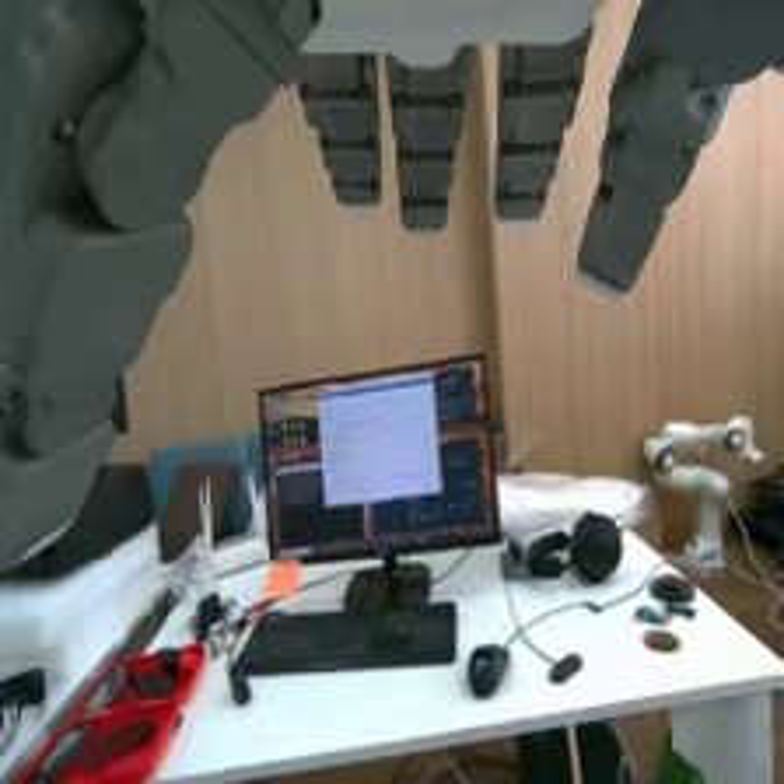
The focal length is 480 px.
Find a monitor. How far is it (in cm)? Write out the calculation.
Pixel: (379, 460)
Opposite edges: (263, 470), (490, 451)
Size in the image = √((490 - 263)² + (470 - 451)²) = 228 px
Actual size ≈ 52.7 cm
Depth = focal length · actual size / size in the image = 480 · 52.7 / 228 = 110.9 cm
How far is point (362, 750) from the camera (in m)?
0.727
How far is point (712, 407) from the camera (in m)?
2.644
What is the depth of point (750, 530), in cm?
268.1
